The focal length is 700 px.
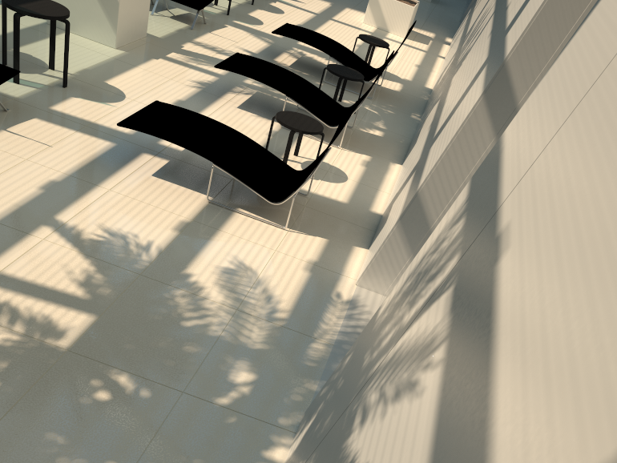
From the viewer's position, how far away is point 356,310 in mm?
6068

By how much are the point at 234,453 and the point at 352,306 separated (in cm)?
220

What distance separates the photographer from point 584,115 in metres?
2.39

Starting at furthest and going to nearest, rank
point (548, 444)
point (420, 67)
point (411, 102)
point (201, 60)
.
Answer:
point (420, 67), point (411, 102), point (201, 60), point (548, 444)

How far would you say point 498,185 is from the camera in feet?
9.91

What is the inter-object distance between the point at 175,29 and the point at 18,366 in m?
8.54

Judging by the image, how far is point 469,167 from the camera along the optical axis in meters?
5.78

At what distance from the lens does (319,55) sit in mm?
13133

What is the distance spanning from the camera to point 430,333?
2612 millimetres

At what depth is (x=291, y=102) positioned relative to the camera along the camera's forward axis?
10451mm

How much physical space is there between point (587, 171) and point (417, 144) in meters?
7.03

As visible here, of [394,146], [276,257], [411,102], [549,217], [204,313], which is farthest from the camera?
[411,102]

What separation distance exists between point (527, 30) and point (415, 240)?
1.82m

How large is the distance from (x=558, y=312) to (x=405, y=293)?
81.9 inches

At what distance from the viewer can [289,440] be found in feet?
14.5

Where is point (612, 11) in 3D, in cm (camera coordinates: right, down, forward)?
(120, -85, 292)

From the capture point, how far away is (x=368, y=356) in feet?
11.8

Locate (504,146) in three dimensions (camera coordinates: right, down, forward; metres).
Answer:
(0.93, -0.39, 3.41)

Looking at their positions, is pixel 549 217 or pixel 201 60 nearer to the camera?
pixel 549 217

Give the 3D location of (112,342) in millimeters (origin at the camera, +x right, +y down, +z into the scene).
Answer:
(-1360, 767, 4864)

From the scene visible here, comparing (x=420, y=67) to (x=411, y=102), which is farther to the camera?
(x=420, y=67)

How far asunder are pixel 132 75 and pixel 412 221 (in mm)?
5069

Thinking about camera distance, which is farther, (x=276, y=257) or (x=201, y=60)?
(x=201, y=60)
